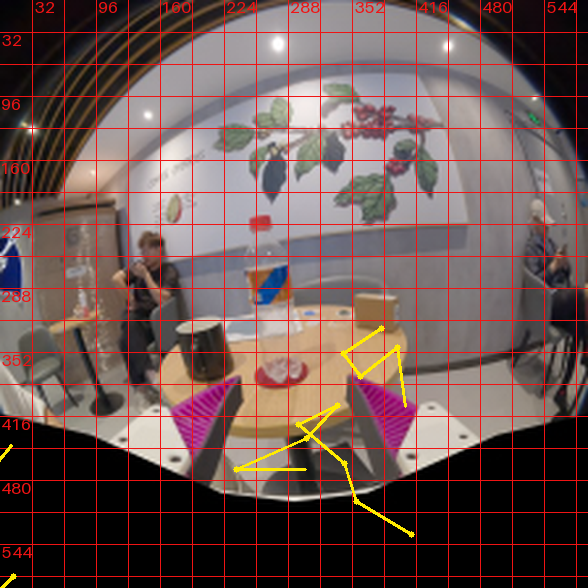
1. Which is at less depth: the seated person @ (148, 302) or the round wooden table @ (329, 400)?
round wooden table
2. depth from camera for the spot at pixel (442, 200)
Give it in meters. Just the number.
1.10
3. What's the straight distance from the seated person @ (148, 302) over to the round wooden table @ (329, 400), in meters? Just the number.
1.84
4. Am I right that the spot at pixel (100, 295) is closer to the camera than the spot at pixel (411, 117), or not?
No.
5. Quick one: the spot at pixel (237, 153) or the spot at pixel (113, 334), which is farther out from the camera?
spot at pixel (113, 334)
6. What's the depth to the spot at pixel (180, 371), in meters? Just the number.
0.41
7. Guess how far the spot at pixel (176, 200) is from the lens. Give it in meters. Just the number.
1.68
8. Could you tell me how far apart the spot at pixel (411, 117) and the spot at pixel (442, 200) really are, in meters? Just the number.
0.62
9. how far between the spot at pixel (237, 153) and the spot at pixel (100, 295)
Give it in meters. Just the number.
2.05
